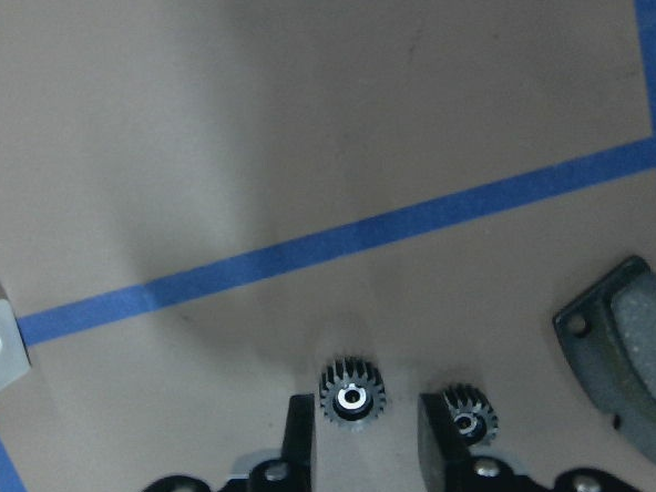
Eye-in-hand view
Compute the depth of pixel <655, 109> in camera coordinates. about 15.7 cm
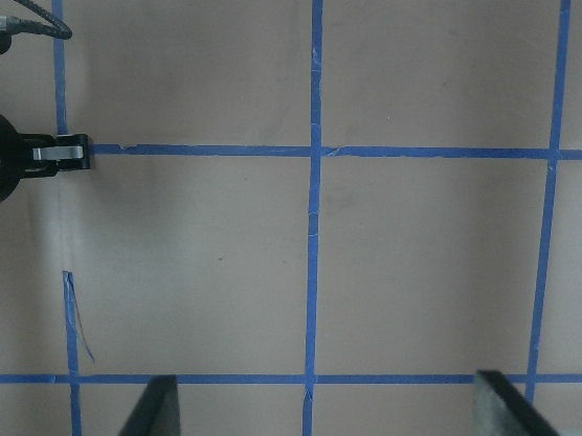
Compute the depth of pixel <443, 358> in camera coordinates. about 52.2 cm
